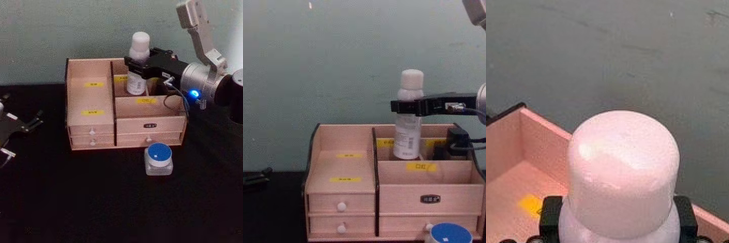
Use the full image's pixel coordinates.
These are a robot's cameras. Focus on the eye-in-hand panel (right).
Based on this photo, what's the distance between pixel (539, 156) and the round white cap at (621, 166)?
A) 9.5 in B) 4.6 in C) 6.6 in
A
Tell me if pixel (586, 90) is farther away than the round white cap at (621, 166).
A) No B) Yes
B
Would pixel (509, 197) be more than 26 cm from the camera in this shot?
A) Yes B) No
A
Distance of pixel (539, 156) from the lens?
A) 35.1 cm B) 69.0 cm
A
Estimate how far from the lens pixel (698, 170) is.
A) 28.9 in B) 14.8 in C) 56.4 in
B
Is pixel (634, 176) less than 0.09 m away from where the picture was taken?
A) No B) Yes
A
